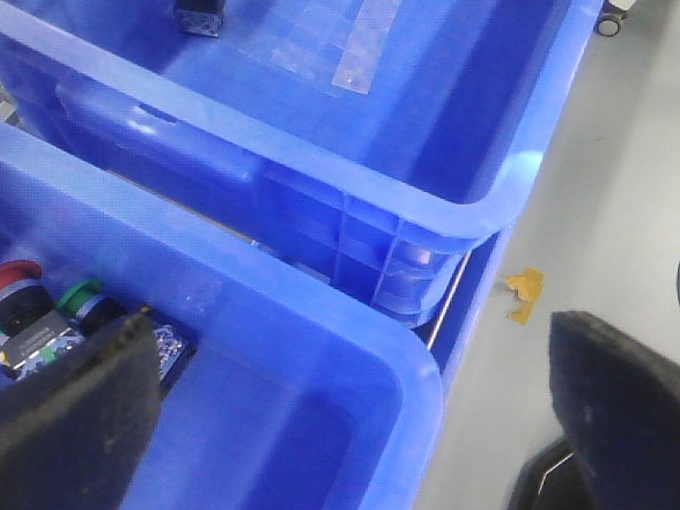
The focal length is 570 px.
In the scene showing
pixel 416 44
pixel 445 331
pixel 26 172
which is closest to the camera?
pixel 26 172

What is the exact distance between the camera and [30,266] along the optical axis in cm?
31.6

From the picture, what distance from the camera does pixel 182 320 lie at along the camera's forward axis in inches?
13.03

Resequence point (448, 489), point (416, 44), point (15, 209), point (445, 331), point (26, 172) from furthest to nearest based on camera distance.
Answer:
point (448, 489) > point (416, 44) > point (445, 331) > point (15, 209) > point (26, 172)

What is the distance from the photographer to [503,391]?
3.240 feet

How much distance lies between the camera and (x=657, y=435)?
8.1cm

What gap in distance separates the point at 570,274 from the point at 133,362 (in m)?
1.082

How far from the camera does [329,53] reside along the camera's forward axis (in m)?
0.438

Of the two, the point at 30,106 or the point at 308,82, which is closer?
the point at 30,106

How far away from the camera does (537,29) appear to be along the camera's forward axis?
1.497 ft

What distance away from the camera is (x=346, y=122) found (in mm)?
415

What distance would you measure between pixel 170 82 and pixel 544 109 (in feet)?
0.526

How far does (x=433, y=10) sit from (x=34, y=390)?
17.97 inches

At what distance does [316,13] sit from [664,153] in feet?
3.174

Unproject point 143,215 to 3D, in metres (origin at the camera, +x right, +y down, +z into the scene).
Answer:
(-0.074, -0.015, 0.217)

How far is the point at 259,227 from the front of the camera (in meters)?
0.333

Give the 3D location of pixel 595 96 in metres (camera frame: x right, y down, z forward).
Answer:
(0.549, -0.341, 1.211)

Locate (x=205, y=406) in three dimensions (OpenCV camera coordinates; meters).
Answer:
(-0.077, 0.087, 0.336)

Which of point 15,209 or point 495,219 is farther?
point 15,209

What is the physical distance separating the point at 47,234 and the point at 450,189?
9.87 inches

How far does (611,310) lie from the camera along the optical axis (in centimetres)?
104.5

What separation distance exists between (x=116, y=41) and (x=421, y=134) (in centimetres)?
23.6
